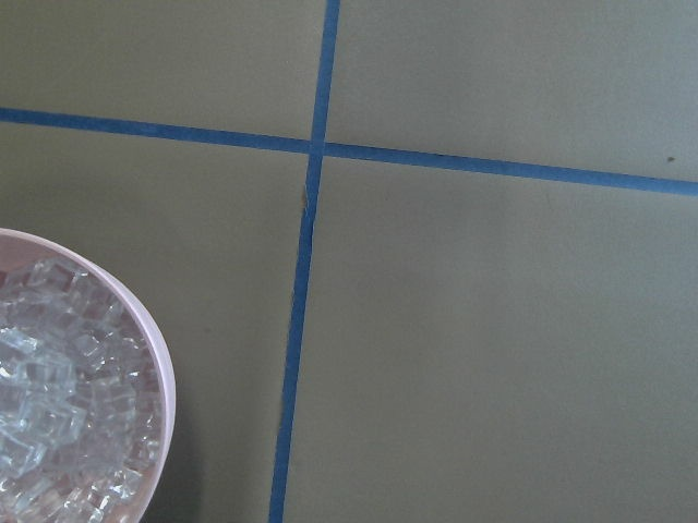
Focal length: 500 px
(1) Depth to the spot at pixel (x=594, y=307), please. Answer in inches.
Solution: About 14 in
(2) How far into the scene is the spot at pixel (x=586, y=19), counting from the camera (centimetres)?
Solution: About 37 cm
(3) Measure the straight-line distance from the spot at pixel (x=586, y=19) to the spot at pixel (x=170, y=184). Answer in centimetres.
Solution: About 33 cm
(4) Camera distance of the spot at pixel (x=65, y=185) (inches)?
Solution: About 14 in
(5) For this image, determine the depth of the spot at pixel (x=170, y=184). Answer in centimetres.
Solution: About 36 cm
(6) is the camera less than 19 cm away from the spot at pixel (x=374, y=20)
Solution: No
